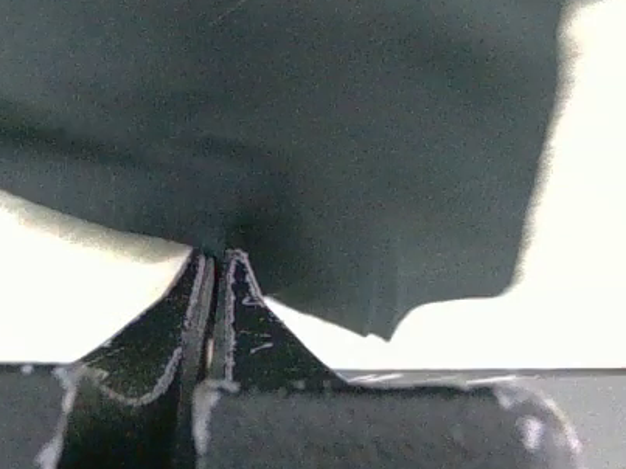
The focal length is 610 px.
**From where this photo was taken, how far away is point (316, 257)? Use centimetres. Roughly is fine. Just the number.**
20

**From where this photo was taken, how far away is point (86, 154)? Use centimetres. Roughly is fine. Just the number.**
16

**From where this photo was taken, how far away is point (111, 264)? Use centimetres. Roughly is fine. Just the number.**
18

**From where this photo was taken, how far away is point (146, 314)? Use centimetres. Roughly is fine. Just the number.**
10

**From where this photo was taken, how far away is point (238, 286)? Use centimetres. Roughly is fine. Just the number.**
11

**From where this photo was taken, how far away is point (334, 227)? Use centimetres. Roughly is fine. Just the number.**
20

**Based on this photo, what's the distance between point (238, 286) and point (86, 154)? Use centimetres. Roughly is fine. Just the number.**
7

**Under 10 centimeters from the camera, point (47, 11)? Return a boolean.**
False

